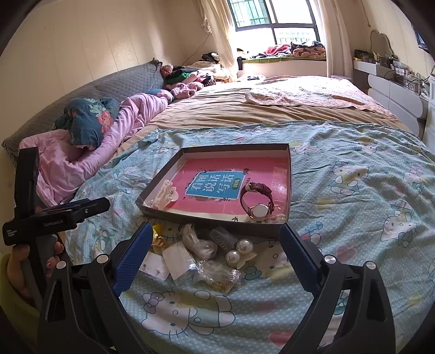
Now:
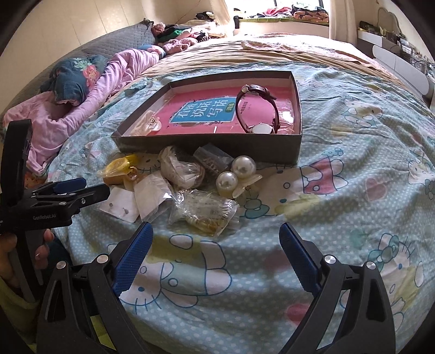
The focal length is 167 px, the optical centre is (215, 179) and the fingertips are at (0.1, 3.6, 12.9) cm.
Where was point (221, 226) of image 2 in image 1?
[228, 286]
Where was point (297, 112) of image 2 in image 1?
[289, 193]
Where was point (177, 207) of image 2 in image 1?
[199, 273]
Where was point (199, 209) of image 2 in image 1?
[214, 275]
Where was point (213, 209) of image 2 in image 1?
[223, 275]
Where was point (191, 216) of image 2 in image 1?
[208, 279]
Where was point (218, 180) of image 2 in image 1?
[227, 255]
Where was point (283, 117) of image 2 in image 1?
[278, 194]
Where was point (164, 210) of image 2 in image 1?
[189, 275]
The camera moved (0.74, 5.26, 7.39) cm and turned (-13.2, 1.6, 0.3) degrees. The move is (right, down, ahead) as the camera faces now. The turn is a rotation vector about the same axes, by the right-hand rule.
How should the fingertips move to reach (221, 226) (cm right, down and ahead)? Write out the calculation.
Same point in image 1: (228, 286)
Lens distortion: too large to triangulate
Depth ≈ 13.0 cm
Right of the camera ≈ 0.4 cm
Down from the camera ≈ 3.8 cm
From the fingertips = (right, down, depth) − fingertips = (0.4, 3.8, 13.0) − (0.1, 3.6, 12.9) = (0.3, 0.2, 0.1) cm
Between the fingers? yes
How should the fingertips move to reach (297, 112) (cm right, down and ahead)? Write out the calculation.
Same point in image 1: (289, 193)
Lens distortion: too large to triangulate
Depth ≈ 18.8 cm
Right of the camera ≈ 10.7 cm
Down from the camera ≈ -8.7 cm
From the fingertips = (right, down, depth) − fingertips = (10.7, -8.7, 18.8) − (0.1, 3.6, 12.9) = (10.6, -12.3, 5.9) cm
Between the fingers? no
